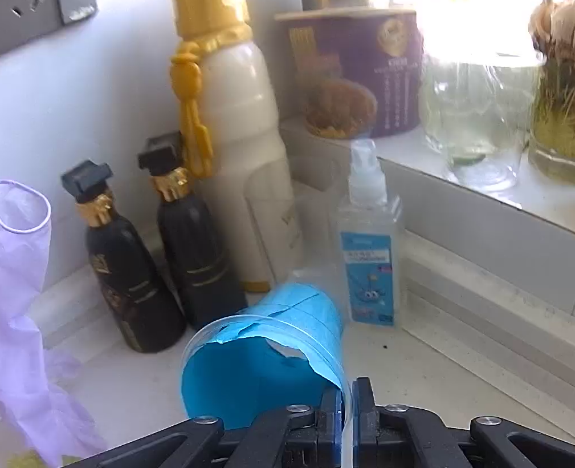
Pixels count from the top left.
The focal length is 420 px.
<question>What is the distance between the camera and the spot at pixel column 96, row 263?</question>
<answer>roughly 291 millimetres</answer>
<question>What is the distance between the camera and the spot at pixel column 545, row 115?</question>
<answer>roughly 228 millimetres</answer>
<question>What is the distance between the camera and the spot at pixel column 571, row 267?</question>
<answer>roughly 196 millimetres</answer>
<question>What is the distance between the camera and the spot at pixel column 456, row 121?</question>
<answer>roughly 269 millimetres</answer>
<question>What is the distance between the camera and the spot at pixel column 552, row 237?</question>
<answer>roughly 201 millimetres</answer>
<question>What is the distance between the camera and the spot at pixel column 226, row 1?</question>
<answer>roughly 253 millimetres</answer>
